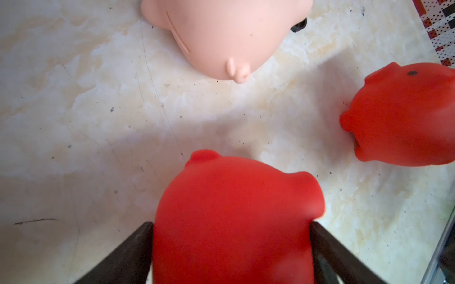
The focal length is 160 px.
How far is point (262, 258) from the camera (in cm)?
7.1
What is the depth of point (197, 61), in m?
0.129
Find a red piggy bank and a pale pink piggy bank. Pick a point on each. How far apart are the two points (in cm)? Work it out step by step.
Red piggy bank: at (237, 211), depth ~ 7.8 cm
Pale pink piggy bank: at (229, 34), depth ~ 10.5 cm
Gap in the image plane ~ 9.7 cm
Depth gap = 10.5 - 7.8 = 2.7 cm
Straight-line distance = sqrt(gap in the image plane**2 + depth gap**2) = sqrt(9.7**2 + 2.7**2) = 10.1 cm
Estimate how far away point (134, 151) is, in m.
0.144
